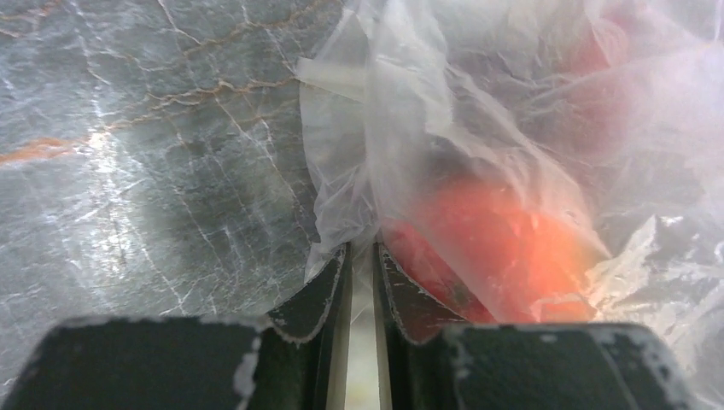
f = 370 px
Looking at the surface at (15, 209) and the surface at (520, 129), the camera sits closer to the surface at (15, 209).
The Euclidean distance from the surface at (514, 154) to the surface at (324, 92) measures ten centimetres.
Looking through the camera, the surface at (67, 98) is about eleven centimetres away.
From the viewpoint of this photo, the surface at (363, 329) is seventeen centimetres away.
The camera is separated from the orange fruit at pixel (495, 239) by seventeen centimetres.
